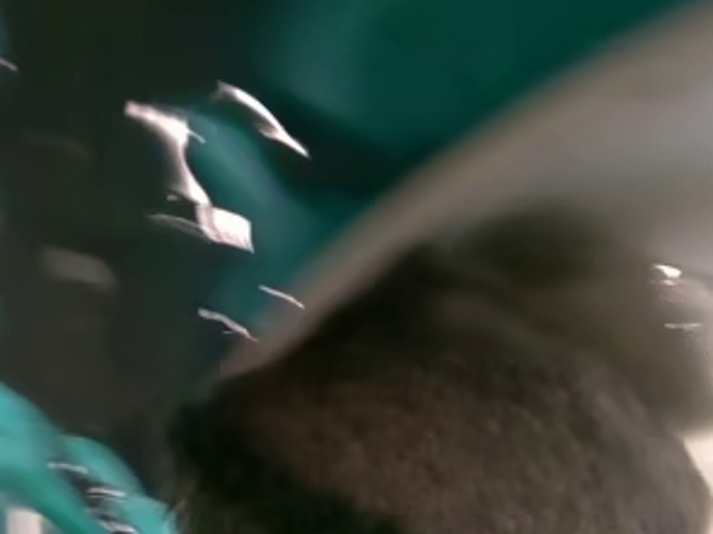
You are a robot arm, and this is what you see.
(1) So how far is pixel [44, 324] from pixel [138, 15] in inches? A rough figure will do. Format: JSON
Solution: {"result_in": 2}
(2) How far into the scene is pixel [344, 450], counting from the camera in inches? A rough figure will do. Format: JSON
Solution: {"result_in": 3}
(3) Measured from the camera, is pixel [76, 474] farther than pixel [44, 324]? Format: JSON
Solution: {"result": true}
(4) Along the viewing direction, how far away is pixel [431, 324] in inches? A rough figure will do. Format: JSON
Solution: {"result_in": 3}
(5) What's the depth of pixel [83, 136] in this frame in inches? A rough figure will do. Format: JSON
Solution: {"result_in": 3}
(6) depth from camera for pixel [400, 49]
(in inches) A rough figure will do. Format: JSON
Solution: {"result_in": 3}
